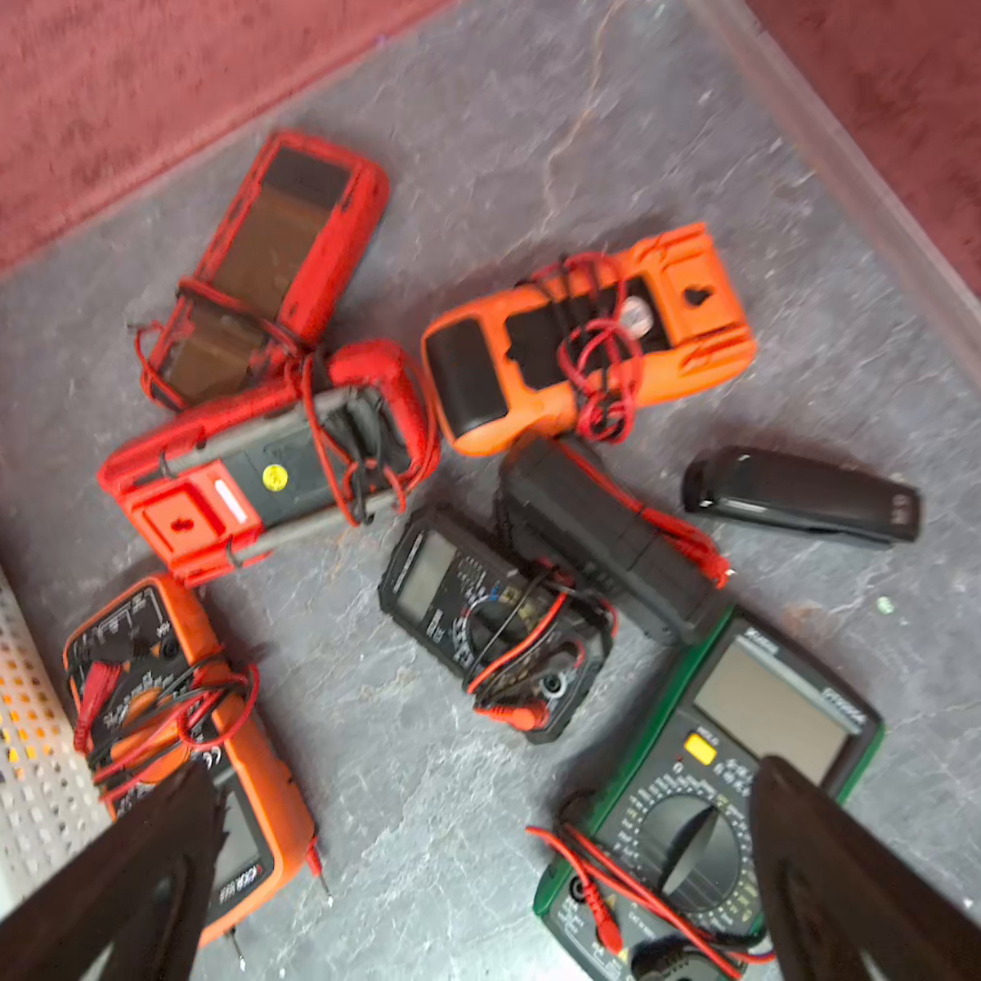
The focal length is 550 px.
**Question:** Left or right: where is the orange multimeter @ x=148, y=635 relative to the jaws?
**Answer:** left

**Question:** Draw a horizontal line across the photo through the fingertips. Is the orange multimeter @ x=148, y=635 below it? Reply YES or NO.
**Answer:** NO

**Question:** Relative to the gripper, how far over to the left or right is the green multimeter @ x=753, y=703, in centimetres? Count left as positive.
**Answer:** -13.1

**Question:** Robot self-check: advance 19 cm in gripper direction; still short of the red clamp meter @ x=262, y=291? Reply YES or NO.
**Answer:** YES

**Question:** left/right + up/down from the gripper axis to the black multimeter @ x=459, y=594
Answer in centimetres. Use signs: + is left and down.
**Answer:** [1.0, 8.6]

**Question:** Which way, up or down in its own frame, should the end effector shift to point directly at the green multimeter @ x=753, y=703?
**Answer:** down

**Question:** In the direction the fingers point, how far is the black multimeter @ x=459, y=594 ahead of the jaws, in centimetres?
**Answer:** 16.5

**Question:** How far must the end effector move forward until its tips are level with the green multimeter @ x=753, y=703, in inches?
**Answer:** 5.1

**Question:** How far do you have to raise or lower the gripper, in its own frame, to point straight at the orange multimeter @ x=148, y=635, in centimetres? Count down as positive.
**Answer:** 12.0

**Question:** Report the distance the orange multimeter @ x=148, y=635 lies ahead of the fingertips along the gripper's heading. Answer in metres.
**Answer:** 0.173

